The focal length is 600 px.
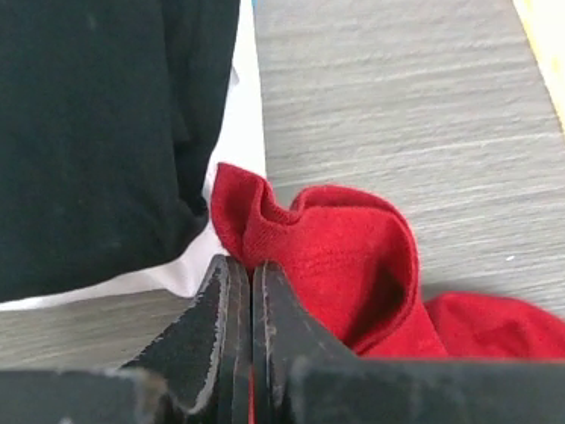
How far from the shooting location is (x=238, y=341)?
0.298 feet

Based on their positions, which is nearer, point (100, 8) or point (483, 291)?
point (100, 8)

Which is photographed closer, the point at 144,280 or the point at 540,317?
the point at 144,280

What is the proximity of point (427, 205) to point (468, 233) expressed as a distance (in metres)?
0.028

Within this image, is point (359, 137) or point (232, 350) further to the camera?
point (359, 137)

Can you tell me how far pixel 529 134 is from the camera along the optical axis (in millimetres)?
339

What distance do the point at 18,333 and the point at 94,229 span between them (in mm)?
89

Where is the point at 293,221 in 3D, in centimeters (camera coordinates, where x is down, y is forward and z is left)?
(0.3, 16.1, -0.3)

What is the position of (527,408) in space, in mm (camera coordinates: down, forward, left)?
(11, 34, -14)

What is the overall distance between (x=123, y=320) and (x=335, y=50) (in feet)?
0.583

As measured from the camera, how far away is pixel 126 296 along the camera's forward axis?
290 mm

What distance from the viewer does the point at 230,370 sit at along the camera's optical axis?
0.259 ft

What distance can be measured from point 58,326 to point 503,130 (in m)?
0.258

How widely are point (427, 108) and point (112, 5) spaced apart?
178mm

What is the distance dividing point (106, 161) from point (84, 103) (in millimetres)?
25

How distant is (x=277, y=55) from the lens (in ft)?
1.024

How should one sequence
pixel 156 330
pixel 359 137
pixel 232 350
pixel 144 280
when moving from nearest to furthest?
pixel 232 350
pixel 144 280
pixel 156 330
pixel 359 137

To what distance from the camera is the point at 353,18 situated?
0.322 m

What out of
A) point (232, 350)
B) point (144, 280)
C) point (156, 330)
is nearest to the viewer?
point (232, 350)

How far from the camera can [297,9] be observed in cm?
31.6

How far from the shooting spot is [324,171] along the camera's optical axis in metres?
0.313

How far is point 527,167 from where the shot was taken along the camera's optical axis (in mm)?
337

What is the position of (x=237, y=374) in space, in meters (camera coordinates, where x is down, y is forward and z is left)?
(0.021, 0.078, 0.006)
